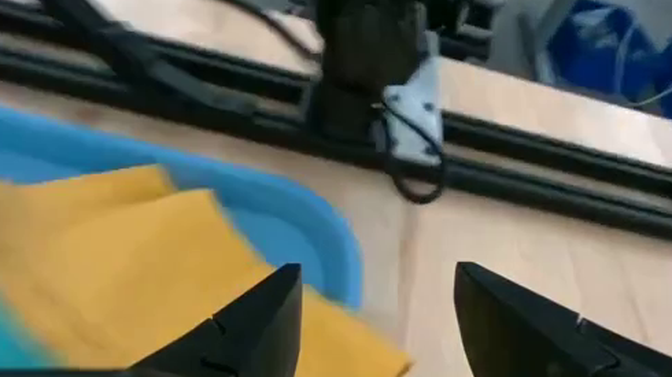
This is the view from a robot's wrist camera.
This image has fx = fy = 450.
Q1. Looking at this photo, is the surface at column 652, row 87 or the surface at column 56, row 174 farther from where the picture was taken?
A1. The surface at column 652, row 87 sits farther back.

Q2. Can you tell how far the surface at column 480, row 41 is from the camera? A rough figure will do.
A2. The camera is 194 cm from the surface at column 480, row 41.

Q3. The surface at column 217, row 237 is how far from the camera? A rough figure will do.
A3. Depth: 26 cm.

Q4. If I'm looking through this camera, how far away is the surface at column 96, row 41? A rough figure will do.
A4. That's 29 cm.

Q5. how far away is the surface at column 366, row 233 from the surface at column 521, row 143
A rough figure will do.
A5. Somewhere around 17 cm.

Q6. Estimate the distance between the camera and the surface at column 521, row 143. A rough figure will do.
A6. About 38 cm.

